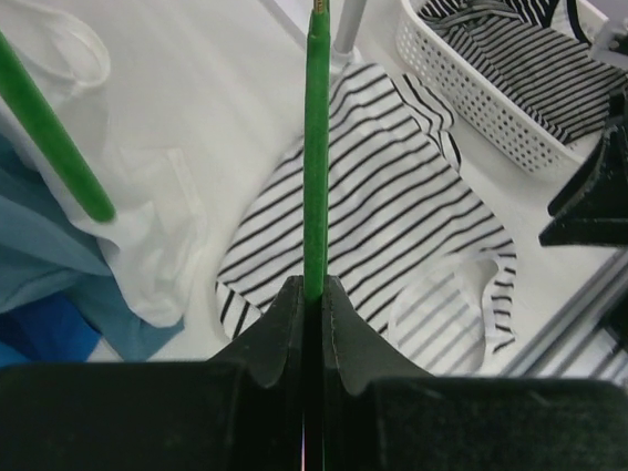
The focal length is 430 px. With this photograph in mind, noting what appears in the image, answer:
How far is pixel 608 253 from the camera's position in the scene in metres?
0.55

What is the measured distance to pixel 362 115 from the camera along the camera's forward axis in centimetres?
48.3

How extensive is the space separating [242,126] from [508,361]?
40.2cm

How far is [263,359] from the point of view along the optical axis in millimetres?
79

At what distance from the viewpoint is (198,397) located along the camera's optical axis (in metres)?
0.03

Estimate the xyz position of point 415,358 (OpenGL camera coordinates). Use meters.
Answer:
(0.106, -0.128, -0.453)

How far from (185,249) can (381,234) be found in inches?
7.99

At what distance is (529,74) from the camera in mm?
584

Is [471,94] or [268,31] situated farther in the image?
[268,31]

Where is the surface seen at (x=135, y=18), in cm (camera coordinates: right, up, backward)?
(-22.7, 27.7, -54.1)

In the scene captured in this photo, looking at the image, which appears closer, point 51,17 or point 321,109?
point 321,109

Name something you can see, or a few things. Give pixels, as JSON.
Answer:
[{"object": "green hanger", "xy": [316, 163]}]

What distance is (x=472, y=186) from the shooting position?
54.2cm

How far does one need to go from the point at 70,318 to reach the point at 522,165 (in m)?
0.54

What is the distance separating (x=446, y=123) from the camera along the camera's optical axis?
0.54 metres

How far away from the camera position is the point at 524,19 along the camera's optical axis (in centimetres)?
59.1

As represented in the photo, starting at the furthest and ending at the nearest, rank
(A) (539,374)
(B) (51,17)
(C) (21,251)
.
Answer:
(A) (539,374) → (C) (21,251) → (B) (51,17)

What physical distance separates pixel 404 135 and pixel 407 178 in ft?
0.18
